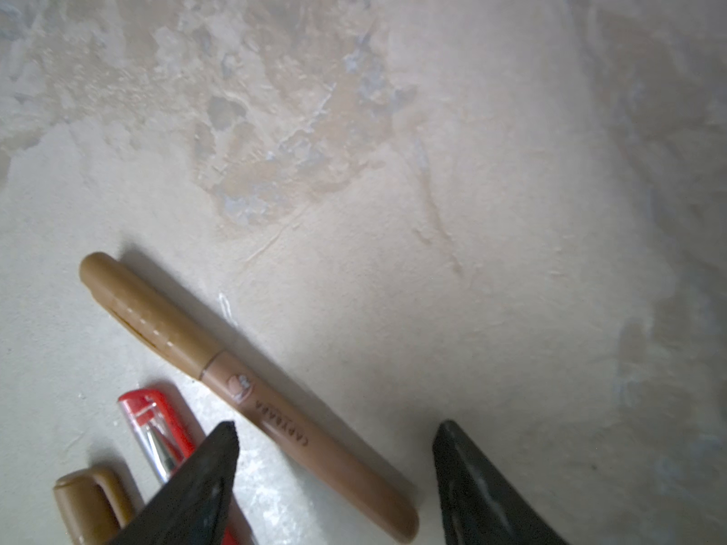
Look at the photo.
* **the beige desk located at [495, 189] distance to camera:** 10.1 cm
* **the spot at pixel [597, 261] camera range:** 9.9 cm
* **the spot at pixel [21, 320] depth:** 11.4 cm
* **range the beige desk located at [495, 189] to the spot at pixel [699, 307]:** 6.4 cm
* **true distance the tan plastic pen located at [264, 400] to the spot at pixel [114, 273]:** 6.8 cm
